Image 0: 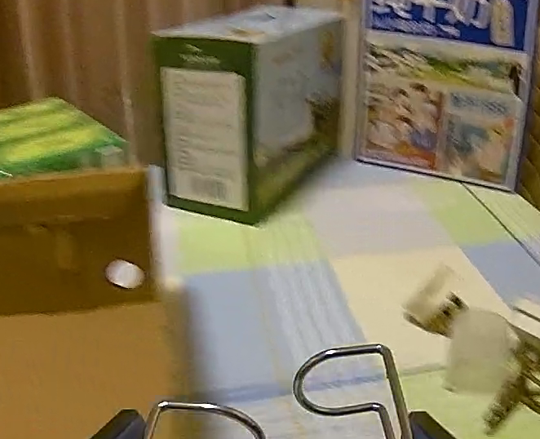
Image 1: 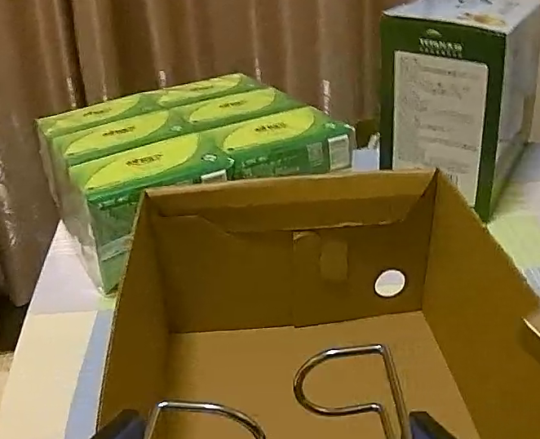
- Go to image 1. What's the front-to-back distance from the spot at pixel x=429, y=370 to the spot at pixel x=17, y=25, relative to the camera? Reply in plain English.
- by 960 mm
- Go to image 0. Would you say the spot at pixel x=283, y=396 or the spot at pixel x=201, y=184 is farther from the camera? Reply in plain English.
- I think the spot at pixel x=201, y=184.
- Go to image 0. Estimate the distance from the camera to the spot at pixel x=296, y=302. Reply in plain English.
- About 531 mm from the camera.
